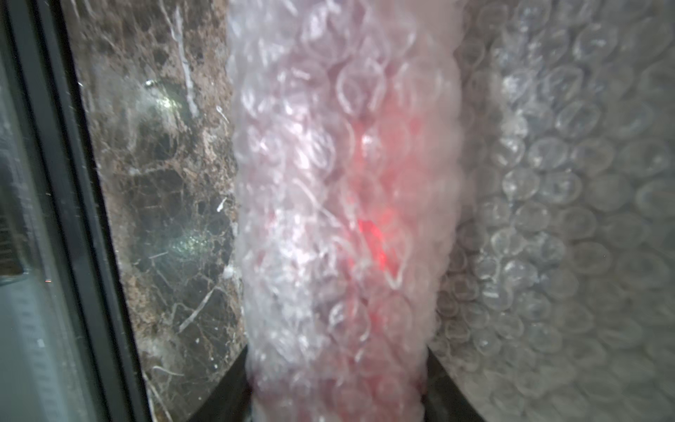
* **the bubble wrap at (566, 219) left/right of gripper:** Right
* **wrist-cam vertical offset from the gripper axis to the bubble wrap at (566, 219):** Up 48 millimetres
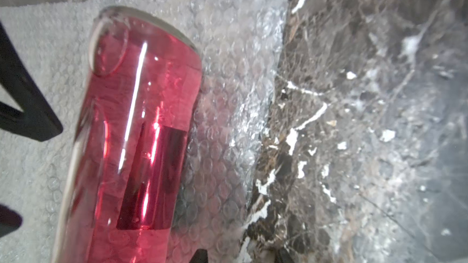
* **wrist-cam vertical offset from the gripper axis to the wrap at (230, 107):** Up 62 millimetres
